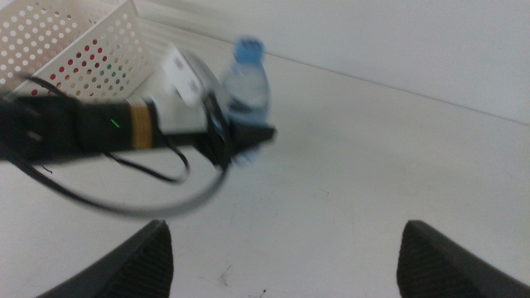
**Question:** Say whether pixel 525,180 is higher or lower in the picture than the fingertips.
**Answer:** higher

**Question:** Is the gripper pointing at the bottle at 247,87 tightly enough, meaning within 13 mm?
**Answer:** no

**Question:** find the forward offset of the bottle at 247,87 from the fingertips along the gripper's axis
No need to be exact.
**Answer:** 304 mm

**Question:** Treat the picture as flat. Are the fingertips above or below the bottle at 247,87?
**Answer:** below

